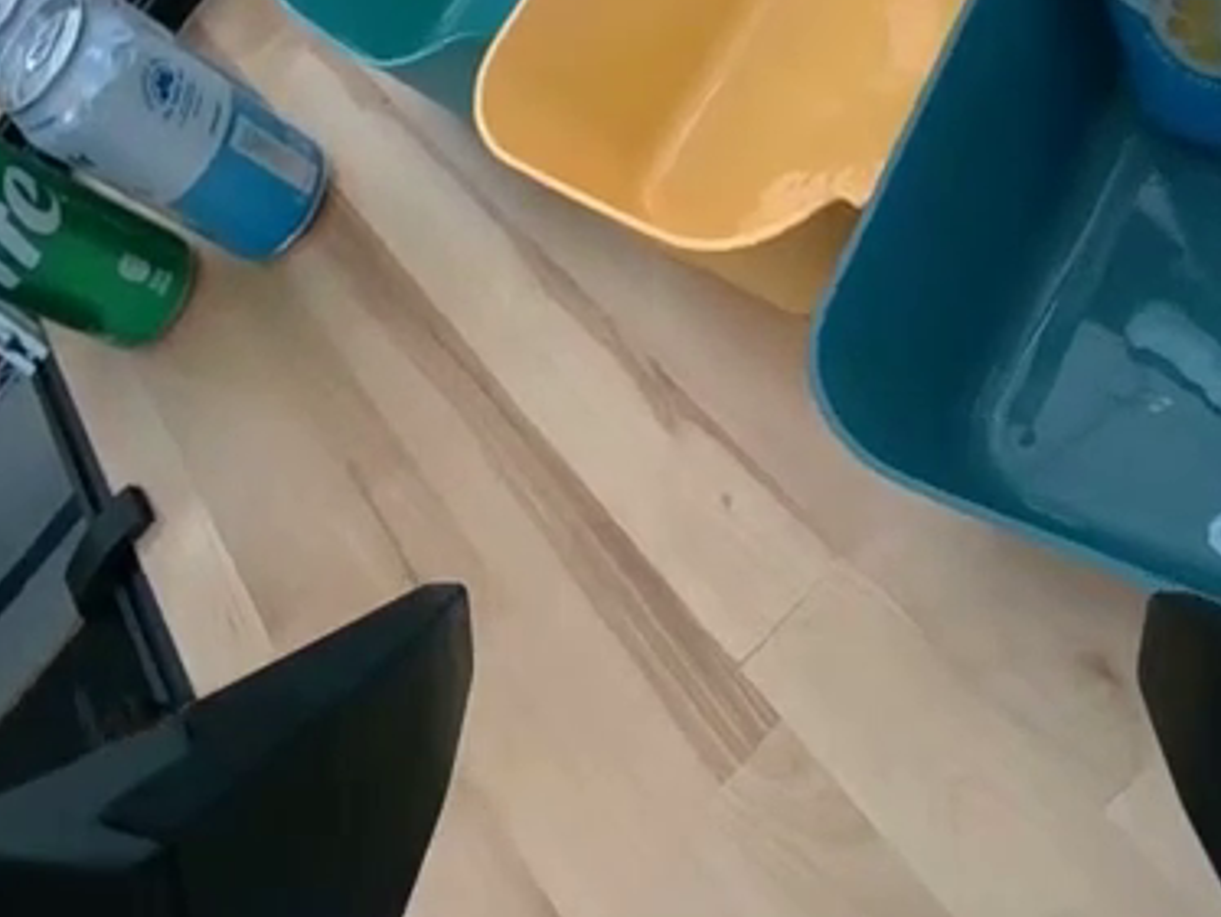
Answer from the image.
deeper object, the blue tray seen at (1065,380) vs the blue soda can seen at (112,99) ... the blue soda can
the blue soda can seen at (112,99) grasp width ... 6 cm
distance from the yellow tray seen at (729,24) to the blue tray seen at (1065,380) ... 19 cm
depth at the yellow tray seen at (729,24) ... 39 cm
